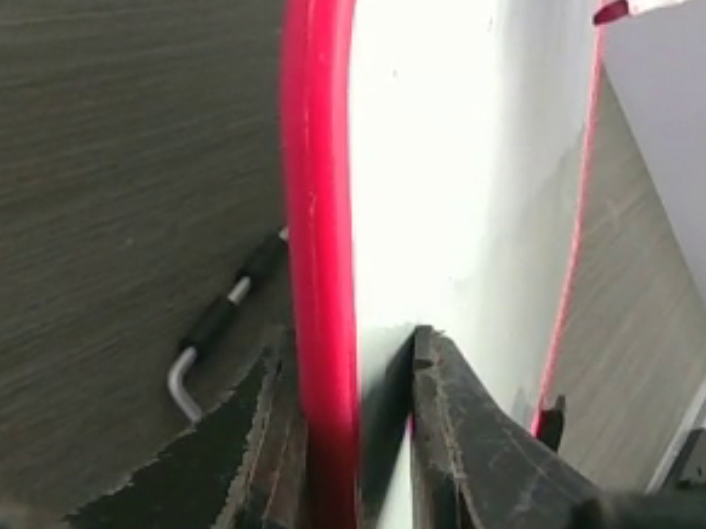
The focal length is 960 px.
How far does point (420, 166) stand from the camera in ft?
0.432

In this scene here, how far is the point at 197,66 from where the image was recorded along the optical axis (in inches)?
14.78

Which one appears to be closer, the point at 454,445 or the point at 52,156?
the point at 454,445

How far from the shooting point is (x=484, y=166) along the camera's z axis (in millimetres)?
176

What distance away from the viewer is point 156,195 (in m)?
0.336

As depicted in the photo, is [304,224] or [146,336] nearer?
[304,224]

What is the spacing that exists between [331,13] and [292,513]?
4.7 cm

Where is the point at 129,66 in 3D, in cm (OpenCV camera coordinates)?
(-8.1, -7.2, 34.5)

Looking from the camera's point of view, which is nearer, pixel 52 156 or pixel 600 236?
pixel 52 156

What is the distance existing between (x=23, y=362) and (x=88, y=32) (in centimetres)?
12.5

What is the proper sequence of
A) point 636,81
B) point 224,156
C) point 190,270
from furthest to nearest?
point 636,81 → point 224,156 → point 190,270

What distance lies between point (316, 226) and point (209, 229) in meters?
0.260

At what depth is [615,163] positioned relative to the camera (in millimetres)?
752

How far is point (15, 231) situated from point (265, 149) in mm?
131

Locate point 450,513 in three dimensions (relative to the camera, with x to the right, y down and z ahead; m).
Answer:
(0.008, 0.021, 0.080)

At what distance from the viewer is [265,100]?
404 millimetres

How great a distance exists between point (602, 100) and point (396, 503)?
0.689 meters

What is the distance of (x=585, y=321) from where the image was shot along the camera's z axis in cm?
60.1

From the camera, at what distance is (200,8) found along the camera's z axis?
0.388 m

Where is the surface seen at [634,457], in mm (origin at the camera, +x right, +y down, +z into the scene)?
(177, 121, 597)

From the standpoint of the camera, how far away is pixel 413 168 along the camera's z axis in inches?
5.02

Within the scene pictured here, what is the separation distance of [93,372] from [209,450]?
207 mm

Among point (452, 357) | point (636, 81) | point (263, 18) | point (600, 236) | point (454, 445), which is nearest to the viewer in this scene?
point (454, 445)
